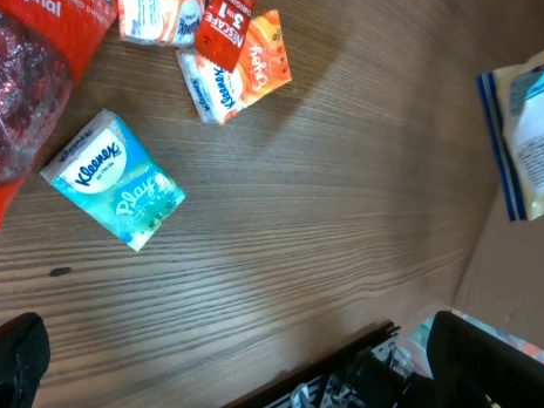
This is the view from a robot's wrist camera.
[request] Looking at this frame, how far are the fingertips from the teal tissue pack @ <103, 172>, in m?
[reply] 0.143 m
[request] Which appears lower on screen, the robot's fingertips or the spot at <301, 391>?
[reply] the spot at <301, 391>
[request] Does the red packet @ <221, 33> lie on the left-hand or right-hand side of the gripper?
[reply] left
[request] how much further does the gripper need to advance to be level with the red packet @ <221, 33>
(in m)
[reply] 0.174 m
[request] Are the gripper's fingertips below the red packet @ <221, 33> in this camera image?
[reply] yes
